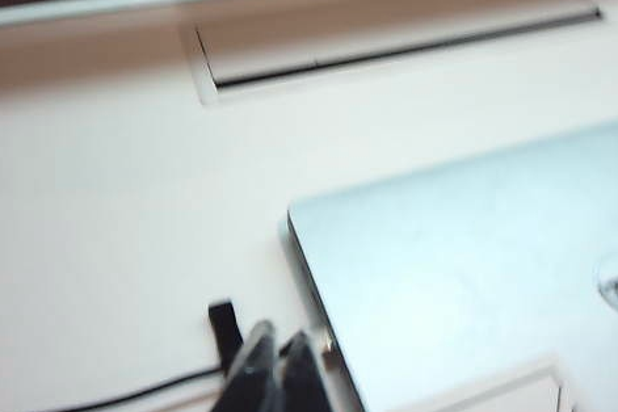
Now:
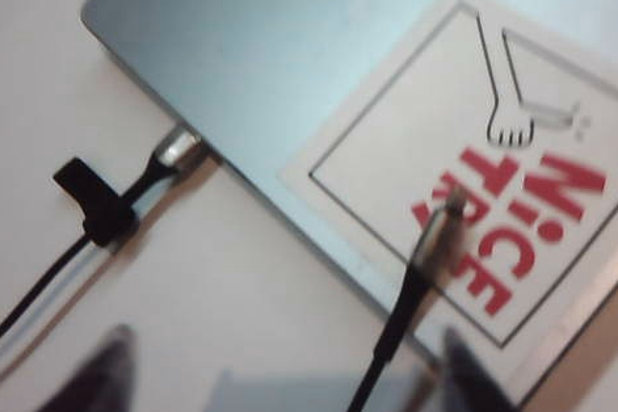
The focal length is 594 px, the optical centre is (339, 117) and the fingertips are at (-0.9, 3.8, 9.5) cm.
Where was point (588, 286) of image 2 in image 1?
out of view
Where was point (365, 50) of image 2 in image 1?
[476, 361]
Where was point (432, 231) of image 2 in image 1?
out of view
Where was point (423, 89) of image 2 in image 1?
out of view
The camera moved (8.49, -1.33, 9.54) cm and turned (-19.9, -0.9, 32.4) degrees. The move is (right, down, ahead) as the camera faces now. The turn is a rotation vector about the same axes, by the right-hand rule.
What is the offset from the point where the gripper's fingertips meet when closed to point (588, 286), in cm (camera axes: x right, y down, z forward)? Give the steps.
Same point in image 1: out of view, so can't triangulate
Depth by eye: about 15.1 cm
Right of the camera = (x - centre x) * depth / focal length = (588 - 339) * 15.1 / 594 = 6.3 cm
Down from the camera = (y - centre y) * depth / focal length = (286 - 117) * 15.1 / 594 = 4.3 cm
From the fingertips = (right, down, depth) - fingertips = (6.3, 4.3, 15.1) - (-0.9, 3.8, 9.5) = (7.2, 0.5, 5.6) cm
Between the fingers? no
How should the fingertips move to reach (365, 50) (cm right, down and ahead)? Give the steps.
Same point in image 1: (476, 361)
Lens distortion: small
Corrected for the turn = (476, 361) rotated by (19.9, 0.9, -32.4) degrees = (527, 47)
Shift in x = 527 - 365 = 162 px
Pixels from centre = 527 - 339 = 188 px
Depth = (focal length * move right - pixels from centre * move ahead) / shift = (594 * 8.49 - 188 * 9.54) / 162 = (5043.06 - 1793.52) / 162 = 3249.54 / 162 = 20.1 cm
Right of the camera = (x - centre x) * depth / focal length = (365 - 339) * 20.1 / 594 = 0.9 cm
Down from the camera = (y - centre y) * depth / focal length = (50 - 117) * 20.1 / 594 = -2.3 cm
From the fingertips = (right, down, depth) - fingertips = (0.9, -2.3, 20.1) - (-0.9, 3.8, 9.5) = (1.8, -6.1, 10.6) cm
Between the fingers? no
